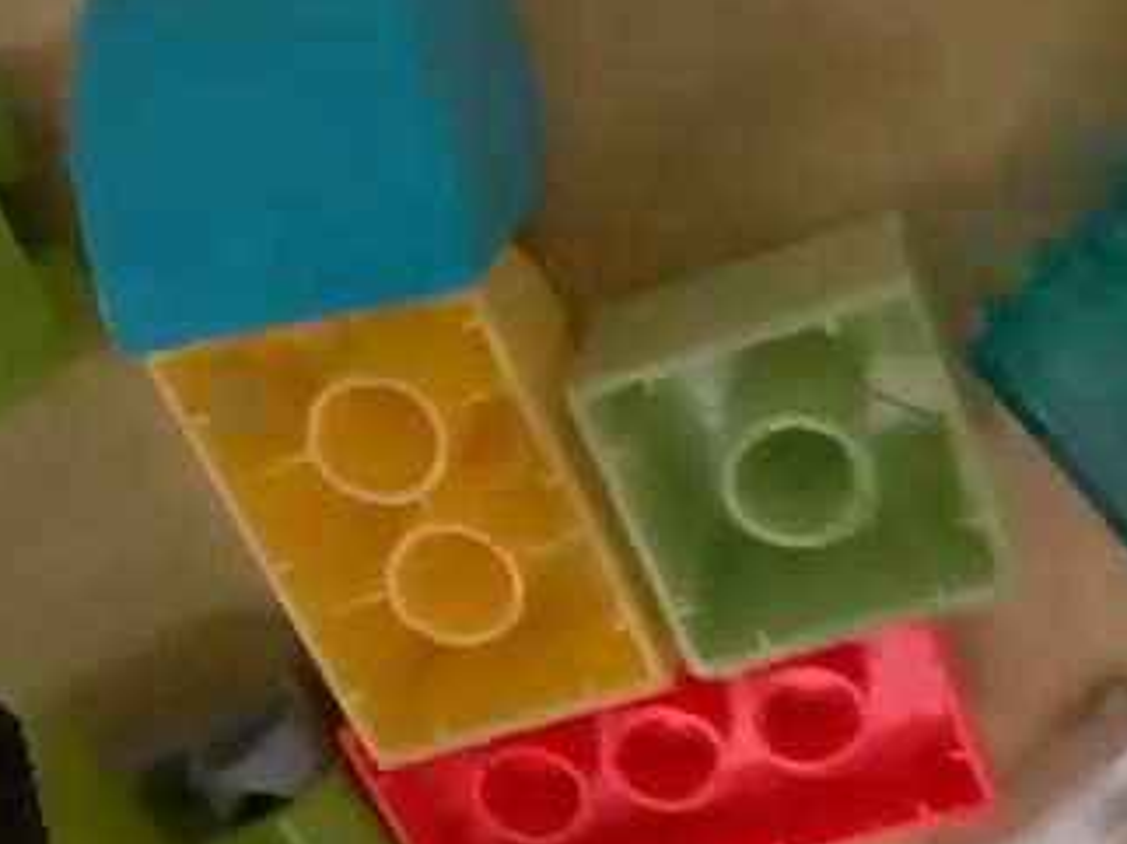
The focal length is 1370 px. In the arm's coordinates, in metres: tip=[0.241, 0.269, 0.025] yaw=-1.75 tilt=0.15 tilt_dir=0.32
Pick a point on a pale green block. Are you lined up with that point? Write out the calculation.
Pale green block: at (799, 457)
Going straight down, the gripper lands at: (721, 522)
Offset right in the picture ≈ 0.007 m
Offset up in the picture ≈ 0.005 m
Picture right, in the arm's axes = (cos(yaw), sin(yaw)) = (cos(-1.75), sin(-1.75)) = (-0.178, -0.984)
Picture up, in the arm's axes = (-sin(yaw), cos(yaw)) = (0.984, -0.178)
Move = offset right × picture right + offset up × picture up = 0.007 × (-0.178, -0.984) + 0.005 × (0.984, -0.178) = (0.004, -0.008) m
Target = tip + move = (0.241, 0.269) + (0.004, -0.008) = (0.245, 0.261) m
Length of the move = √(0.004² + (-0.008)²) = 0.009 m
Lined up (within 0.02 m)? 0.009 < 0.02, so yes
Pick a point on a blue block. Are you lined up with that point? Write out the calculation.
Blue block: at (292, 127)
Going straight down, the gripper lands at: (721, 522)
Offset right in the picture ≈ -0.035 m
Offset up in the picture ≈ 0.039 m
Picture right, in the arm's axes = (cos(yaw), sin(yaw)) = (cos(-1.75), sin(-1.75)) = (-0.178, -0.984)
Picture up, in the arm's axes = (-sin(yaw), cos(yaw)) = (0.984, -0.178)
Move = offset right × picture right + offset up × picture up = -0.035 × (-0.178, -0.984) + 0.039 × (0.984, -0.178) = (0.045, 0.027) m
Target = tip + move = (0.241, 0.269) + (0.045, 0.027) = (0.286, 0.296) m
Length of the move = √(0.045² + 0.027²) = 0.052 m
Lined up (within 0.02 m)? 0.052 ≥ 0.02, so no
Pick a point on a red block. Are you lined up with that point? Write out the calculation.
Red block: at (677, 772)
Going straight down, the gripper lands at: (721, 522)
Offset right in the picture ≈ -0.005 m
Offset up in the picture ≈ -0.039 m
Picture right, in the arm's axes = (cos(yaw), sin(yaw)) = (cos(-1.75), sin(-1.75)) = (-0.178, -0.984)
Picture up, in the arm's axes = (-sin(yaw), cos(yaw)) = (0.984, -0.178)
Move = offset right × picture right + offset up × picture up = -0.005 × (-0.178, -0.984) + (-0.039) × (0.984, -0.178) = (-0.037, 0.012) m
Target = tip + move = (0.241, 0.269) + (-0.037, 0.012) = (0.204, 0.281) m
Length of the move = √((-0.037)² + 0.012²) = 0.039 m
Lined up (within 0.02 m)? 0.039 ≥ 0.02, so no
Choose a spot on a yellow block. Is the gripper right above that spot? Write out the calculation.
Yellow block: at (383, 495)
Going straight down, the gripper lands at: (721, 522)
Offset right in the picture ≈ -0.031 m
Offset up in the picture ≈ 0.004 m
Picture right, in the arm's axes = (cos(yaw), sin(yaw)) = (cos(-1.75), sin(-1.75)) = (-0.178, -0.984)
Picture up, in the arm's axes = (-sin(yaw), cos(yaw)) = (0.984, -0.178)
Move = offset right × picture right + offset up × picture up = -0.031 × (-0.178, -0.984) + 0.004 × (0.984, -0.178) = (0.009, 0.030) m
Target = tip + move = (0.241, 0.269) + (0.009, 0.030) = (0.250, 0.299) m
Length of the move = √(0.009² + 0.030²) = 0.031 m
Lined up (within 0.02 m)? 0.031 ≥ 0.02, so no
